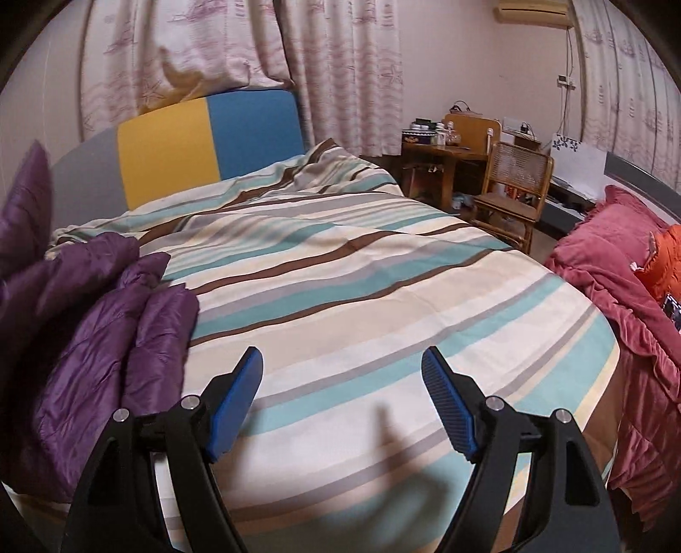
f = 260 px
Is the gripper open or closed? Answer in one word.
Open
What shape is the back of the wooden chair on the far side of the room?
The chair's back is roughly rectangular.
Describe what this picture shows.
A gripper with two blue-padded fingers is held over a bed with a striped cover in a bedroom, with a puffy purple item on the left, a red quilted cover on the right, and a wooden chair and desk by the far wall.
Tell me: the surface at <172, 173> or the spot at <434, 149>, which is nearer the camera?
The surface at <172, 173>.
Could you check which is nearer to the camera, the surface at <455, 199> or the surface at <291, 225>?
The surface at <291, 225>.
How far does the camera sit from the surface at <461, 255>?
30.2 centimetres.
